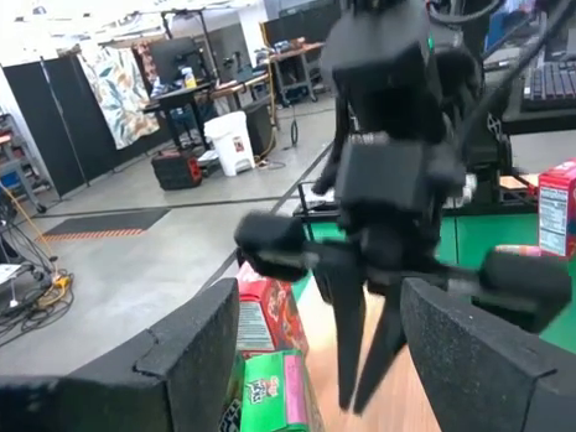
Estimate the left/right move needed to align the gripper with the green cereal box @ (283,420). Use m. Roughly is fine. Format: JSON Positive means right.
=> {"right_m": -0.01}
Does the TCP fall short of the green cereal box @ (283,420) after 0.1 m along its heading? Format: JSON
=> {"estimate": false}
